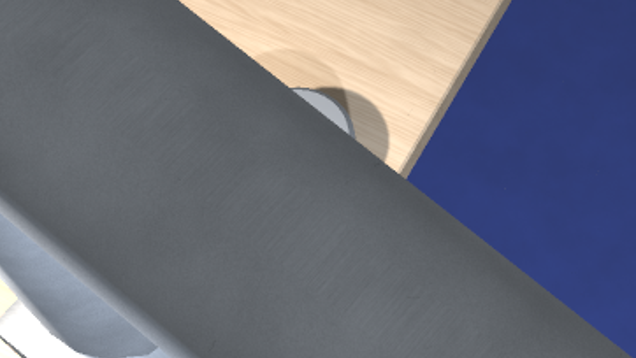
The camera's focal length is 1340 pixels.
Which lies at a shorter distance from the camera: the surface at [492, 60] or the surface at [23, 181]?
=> That would be the surface at [23, 181].
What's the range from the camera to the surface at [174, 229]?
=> Roughly 37 centimetres.
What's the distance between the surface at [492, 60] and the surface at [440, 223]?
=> ~142 centimetres
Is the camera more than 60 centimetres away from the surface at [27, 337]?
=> yes
